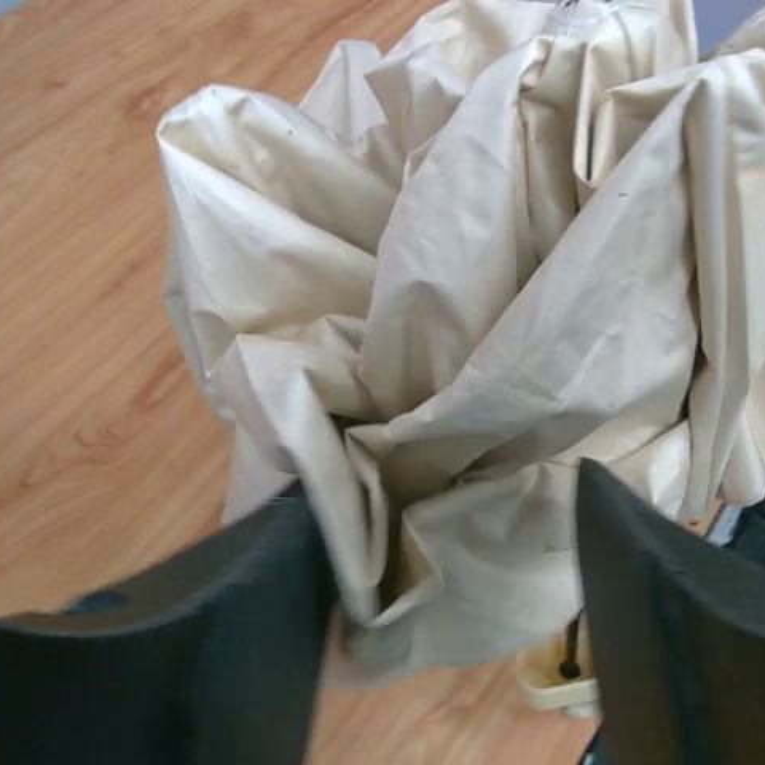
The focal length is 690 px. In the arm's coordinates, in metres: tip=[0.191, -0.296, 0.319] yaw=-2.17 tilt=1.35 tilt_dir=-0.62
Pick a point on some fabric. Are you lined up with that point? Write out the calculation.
Fabric: pixel (496, 239)
Going straight down, the gripper lands at: (458, 470)
Gap right in the picture ≈ 0.002 m
Gap up in the picture ≈ 0.029 m
Picture right, in the arm's axes = (cos(yaw), sin(yaw)) = (cos(-2.17), sin(-2.17)) = (-0.564, -0.826)
Picture up, in the arm's axes = (-sin(yaw), cos(yaw)) = (0.826, -0.564)
Move = gap right × picture right + gap up × picture up = 0.002 × (-0.564, -0.826) + 0.029 × (0.826, -0.564) = (0.023, -0.018) m
New position = tip + move = (0.191, -0.296) + (0.023, -0.018) = (0.214, -0.314) m
Length of the move = √(0.023² + (-0.018)²) = 0.029 m
Lined up (within 0.02 m)? 0.029 ≥ 0.02, so no
